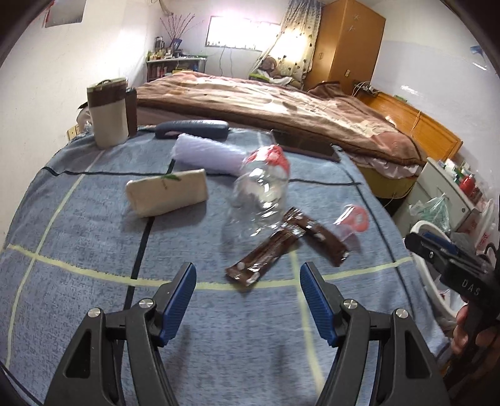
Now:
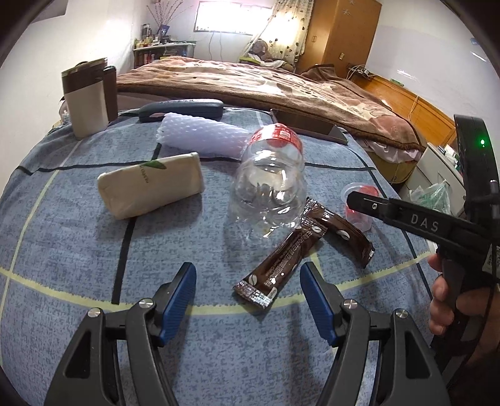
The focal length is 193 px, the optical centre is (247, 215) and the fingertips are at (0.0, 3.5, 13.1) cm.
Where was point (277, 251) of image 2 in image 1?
[261, 246]
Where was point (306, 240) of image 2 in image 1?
[286, 240]
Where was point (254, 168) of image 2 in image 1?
[247, 183]
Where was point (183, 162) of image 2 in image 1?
[194, 176]
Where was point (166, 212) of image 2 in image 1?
[178, 214]
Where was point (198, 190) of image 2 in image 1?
[204, 198]
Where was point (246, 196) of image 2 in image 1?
[240, 204]
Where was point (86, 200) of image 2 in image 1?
[112, 201]
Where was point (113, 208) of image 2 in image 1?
[138, 208]
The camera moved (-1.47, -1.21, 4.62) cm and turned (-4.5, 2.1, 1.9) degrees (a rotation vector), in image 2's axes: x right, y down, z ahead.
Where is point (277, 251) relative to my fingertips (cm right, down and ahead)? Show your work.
In image 1: (261, 246)
Lens distortion: small
Without the rotation = (261, 246) rotated by (4.5, -2.1, -1.9) degrees = (255, 230)
Shift in x = 255 - 277 = -22 px
Pixels from centre = 255 - 247 = 8 px
Depth = (focal length * move right - pixels from centre * move ahead) / shift = (193 * (-1.47) - 8 * 4.62) / (-22) = (-283.71 - 36.96) / (-22) = -320.67 / (-22) = 14.6 cm
Right of the camera = (x - centre x) * depth / focal length = (277 - 247) * 14.6 / 193 = 2.3 cm
Down from the camera = (y - centre y) * depth / focal length = (251 - 215) * 14.6 / 193 = 2.7 cm
Offset = (right, down, depth) - fingertips = (2.3, 2.7, 14.6) - (0.0, 3.5, 13.1) = (2.3, -0.8, 1.5) cm
Between the fingers? no
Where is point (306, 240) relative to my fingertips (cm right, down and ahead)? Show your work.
In image 1: (286, 240)
Lens distortion: small
Without the rotation = (286, 240) rotated by (4.5, -2.1, -1.9) degrees = (279, 223)
Shift in x = 279 - 306 = -27 px
Pixels from centre = 279 - 247 = 32 px
Depth = (focal length * move right - pixels from centre * move ahead) / shift = (193 * (-1.47) - 32 * 4.62) / (-27) = (-283.71 - 147.84) / (-27) = -431.55 / (-27) = 16.0 cm
Right of the camera ≈ 5.1 cm
Down from the camera ≈ 2.1 cm
Offset = (right, down, depth) - fingertips = (5.1, 2.1, 16.0) - (0.0, 3.5, 13.1) = (5.1, -1.4, 2.9) cm
Between the fingers? no
